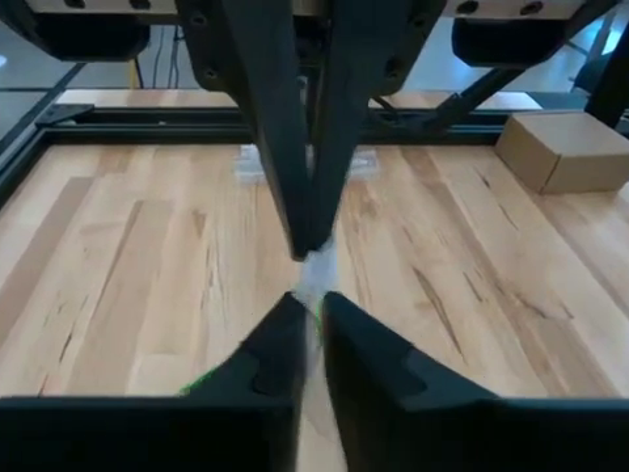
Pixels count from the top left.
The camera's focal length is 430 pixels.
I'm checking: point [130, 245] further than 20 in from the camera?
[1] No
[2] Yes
[1]
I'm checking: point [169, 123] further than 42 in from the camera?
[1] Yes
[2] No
[2]
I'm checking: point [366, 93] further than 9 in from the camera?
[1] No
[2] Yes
[1]
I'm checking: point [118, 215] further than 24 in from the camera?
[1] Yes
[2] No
[2]
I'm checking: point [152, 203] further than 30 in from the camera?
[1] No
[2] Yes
[1]
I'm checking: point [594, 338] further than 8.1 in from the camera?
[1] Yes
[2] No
[1]
